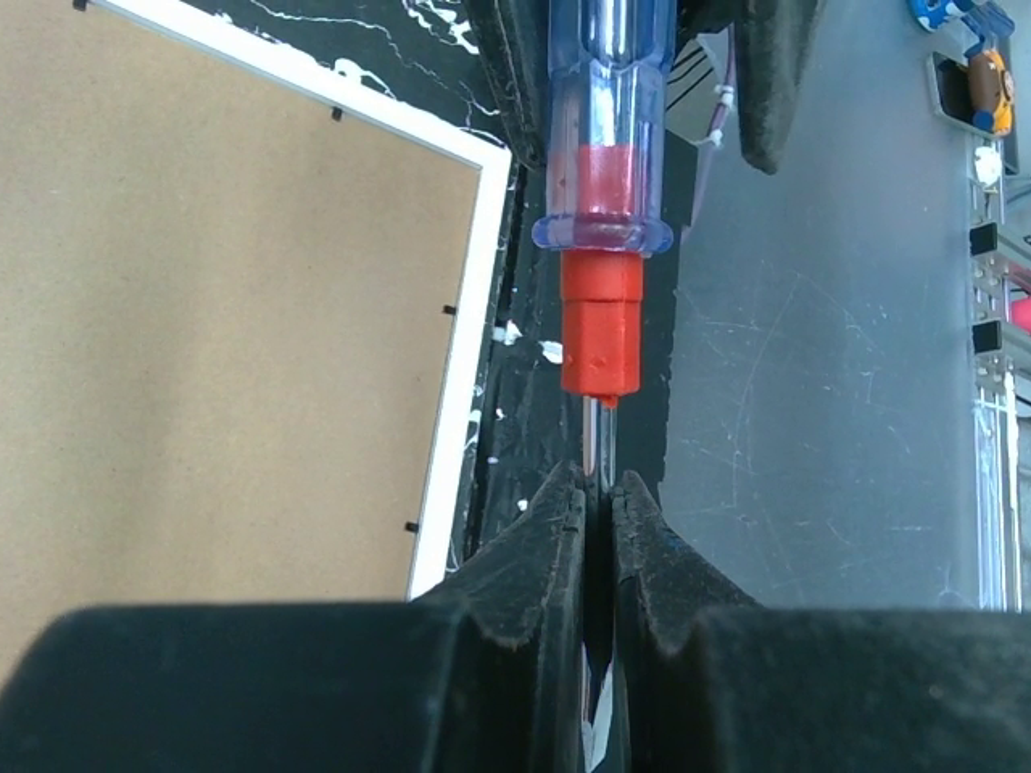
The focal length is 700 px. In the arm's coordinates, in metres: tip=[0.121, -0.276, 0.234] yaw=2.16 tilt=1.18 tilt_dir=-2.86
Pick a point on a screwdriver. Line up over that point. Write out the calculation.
Screwdriver: at (609, 47)
Spot straight below the gripper: (333, 508)
Error right in the picture ~ -0.030 m, after correcting for the viewing angle (in raw pixels, the point is right of the landing spot)
Error up in the picture ~ 0.061 m
Picture right, in the arm's axes = (cos(yaw), sin(yaw)) = (cos(2.16), sin(2.16)) = (-0.556, 0.831)
Picture up, in the arm's axes = (-sin(yaw), cos(yaw)) = (-0.831, -0.556)
Move = error right * picture right + error up * picture up = -0.030 * (-0.556, 0.831) + 0.061 * (-0.831, -0.556) = (-0.034, -0.059) m
Goal = tip + move = (0.121, -0.276) + (-0.034, -0.059) = (0.087, -0.335) m
Distance to move = sqrt((-0.034)**2 + (-0.059)**2) = 0.068 m
Lined up before moving (within 0.02 m)? 0.068 >= 0.02, so no
